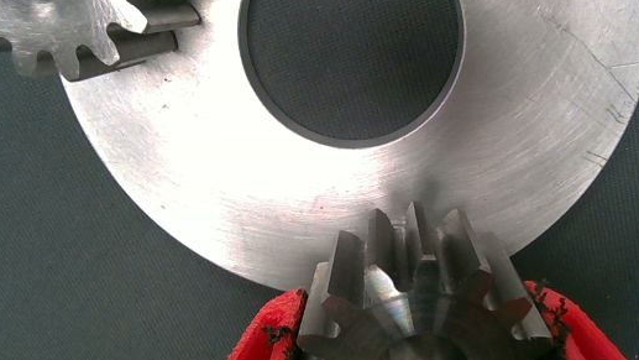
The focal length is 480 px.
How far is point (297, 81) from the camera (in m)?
0.115
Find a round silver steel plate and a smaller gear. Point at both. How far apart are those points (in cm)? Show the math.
Round silver steel plate: pixel (532, 119), depth ≈ 11.3 cm
Smaller gear: pixel (424, 332), depth ≈ 7.4 cm
Difference across the image ≈ 4.8 cm
Depth difference = 11.3 − 7.4 = 3.9 cm
Distance = √(difference across the image² + depth difference²) = √(4.8² + 3.9²) = 6.2 cm
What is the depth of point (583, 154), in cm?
11.6
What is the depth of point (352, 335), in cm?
7.5
